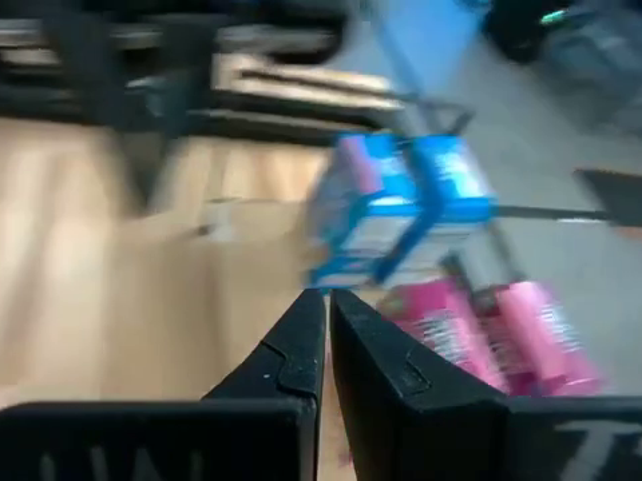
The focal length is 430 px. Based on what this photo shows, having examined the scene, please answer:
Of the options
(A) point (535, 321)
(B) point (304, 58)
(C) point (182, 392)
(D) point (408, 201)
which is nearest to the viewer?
(B) point (304, 58)

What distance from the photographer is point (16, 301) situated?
328 mm

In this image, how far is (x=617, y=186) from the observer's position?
8.093ft

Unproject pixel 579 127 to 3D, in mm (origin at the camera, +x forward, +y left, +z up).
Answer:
(2766, -1593, 697)

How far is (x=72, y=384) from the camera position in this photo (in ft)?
1.011

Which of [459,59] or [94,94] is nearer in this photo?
[94,94]

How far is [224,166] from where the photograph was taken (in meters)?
0.488

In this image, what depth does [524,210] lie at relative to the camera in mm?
2073

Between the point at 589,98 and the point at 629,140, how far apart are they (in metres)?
0.412

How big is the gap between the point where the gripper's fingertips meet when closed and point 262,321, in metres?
0.241

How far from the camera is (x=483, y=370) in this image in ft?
0.748

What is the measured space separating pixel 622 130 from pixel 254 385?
11.667 ft

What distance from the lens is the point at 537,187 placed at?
2210 mm

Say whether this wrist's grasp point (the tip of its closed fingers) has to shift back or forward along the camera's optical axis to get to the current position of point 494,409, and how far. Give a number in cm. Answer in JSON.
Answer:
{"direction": "back", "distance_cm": 7.3}

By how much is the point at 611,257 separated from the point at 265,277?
219.1cm

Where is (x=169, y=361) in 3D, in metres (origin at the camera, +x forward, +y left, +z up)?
(0.343, 0.122, -0.097)

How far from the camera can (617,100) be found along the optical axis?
2.717m

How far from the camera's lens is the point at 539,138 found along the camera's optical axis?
8.294 feet

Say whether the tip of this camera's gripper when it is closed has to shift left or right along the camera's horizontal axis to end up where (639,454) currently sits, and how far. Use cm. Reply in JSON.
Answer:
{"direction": "right", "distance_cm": 2.2}

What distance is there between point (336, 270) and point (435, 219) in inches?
3.26

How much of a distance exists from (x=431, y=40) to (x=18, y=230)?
2979 mm

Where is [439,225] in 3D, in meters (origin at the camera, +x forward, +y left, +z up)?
(0.327, -0.087, 0.011)

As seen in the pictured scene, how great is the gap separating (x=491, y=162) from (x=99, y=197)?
83.83 inches

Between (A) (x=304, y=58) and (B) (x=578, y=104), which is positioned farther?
(B) (x=578, y=104)

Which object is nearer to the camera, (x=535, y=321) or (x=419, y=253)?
(x=535, y=321)

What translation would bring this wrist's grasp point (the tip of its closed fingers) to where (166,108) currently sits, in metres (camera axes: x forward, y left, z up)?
(0.056, 0.064, 0.069)

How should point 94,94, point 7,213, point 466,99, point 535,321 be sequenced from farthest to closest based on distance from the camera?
1. point 466,99
2. point 7,213
3. point 535,321
4. point 94,94
